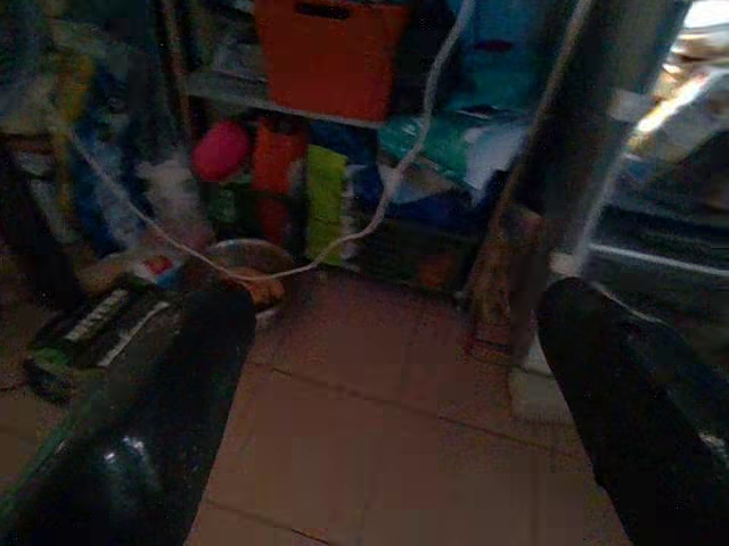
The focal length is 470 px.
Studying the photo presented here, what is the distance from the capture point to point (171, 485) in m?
0.06

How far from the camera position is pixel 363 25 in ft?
2.49

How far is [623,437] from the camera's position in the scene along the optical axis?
0.07 m

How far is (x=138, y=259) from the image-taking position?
1067 millimetres

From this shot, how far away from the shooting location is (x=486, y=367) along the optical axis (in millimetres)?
1012

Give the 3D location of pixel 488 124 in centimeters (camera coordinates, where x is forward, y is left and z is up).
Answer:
(83.4, -21.0, 26.2)

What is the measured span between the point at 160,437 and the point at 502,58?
102.1cm

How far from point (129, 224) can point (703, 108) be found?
114.6cm

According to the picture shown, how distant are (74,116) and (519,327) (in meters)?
1.03

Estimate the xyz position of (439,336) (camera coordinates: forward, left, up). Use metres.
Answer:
(1.059, -0.156, -0.147)

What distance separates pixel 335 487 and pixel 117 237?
2.451 ft

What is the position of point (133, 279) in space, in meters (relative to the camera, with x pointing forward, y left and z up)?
(0.891, 0.453, -0.016)

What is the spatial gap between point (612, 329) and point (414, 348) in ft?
3.18

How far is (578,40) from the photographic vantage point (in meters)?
0.77

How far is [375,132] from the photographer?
0.94 meters

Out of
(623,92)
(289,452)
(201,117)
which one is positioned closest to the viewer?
(623,92)

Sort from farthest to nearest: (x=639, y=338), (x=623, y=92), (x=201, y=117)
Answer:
(x=201, y=117)
(x=623, y=92)
(x=639, y=338)

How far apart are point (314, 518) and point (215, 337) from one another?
0.81 meters

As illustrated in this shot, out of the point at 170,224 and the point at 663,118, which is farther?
the point at 170,224

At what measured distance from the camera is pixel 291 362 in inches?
38.48

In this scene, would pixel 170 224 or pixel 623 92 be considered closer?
pixel 623 92

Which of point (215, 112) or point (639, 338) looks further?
point (215, 112)

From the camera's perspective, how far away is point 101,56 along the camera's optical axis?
1.03 meters
